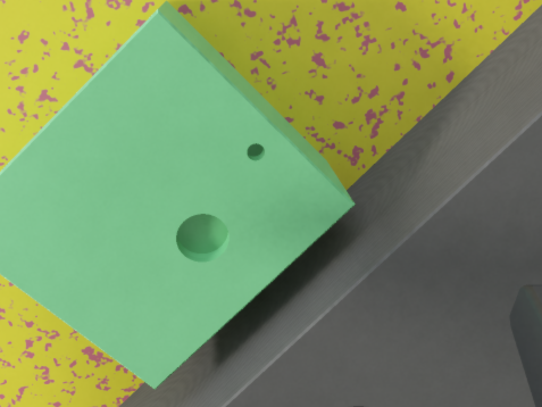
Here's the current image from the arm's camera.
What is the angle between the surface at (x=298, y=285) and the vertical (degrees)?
~0°

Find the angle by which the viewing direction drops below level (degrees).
~67°

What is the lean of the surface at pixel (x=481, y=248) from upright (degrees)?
~90°

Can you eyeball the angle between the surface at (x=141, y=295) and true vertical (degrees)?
~90°

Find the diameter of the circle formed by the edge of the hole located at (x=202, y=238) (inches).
~0.5 inches

